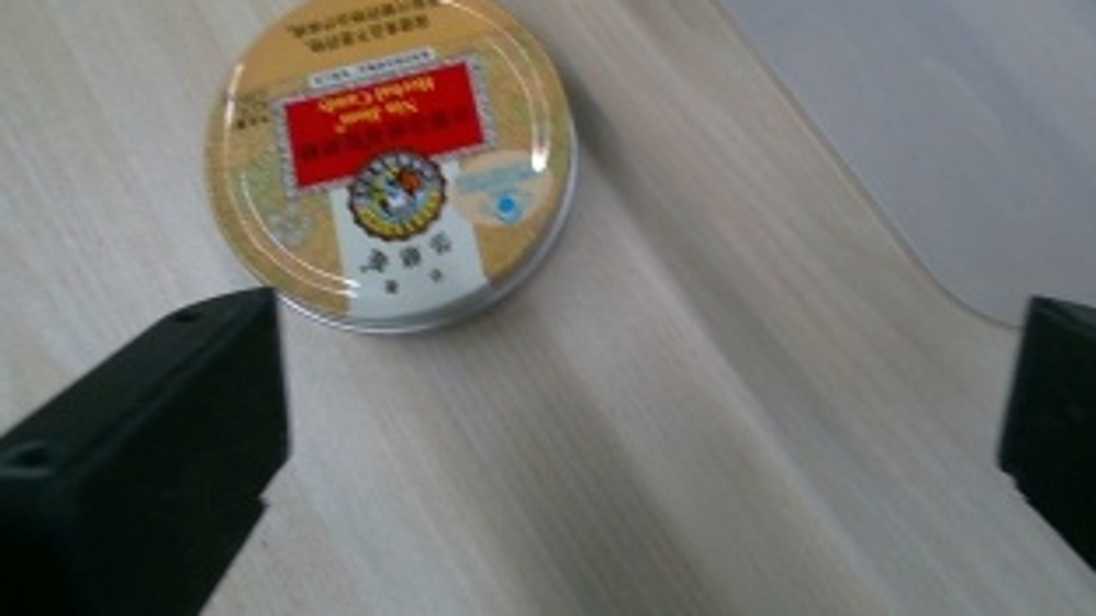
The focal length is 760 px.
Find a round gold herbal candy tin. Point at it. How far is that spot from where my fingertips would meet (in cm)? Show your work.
Where the fingertips would meet: pixel (625, 317), depth ≈ 11.2 cm
Round gold herbal candy tin: pixel (393, 148), depth ≈ 14.3 cm
Forward = object depth - fingertip depth = 14.3 - 11.2 = 3.1 cm
Right of the fingertips ≈ -4.1 cm
Down from the fingertips ≈ -2.9 cm
Total distance = √(forward² + right² + down²) = √(3.1² + (-4.1)² + (-2.9)²) = 5.9 cm
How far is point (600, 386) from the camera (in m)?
0.15
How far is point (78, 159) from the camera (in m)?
0.17
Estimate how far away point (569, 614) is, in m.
0.14
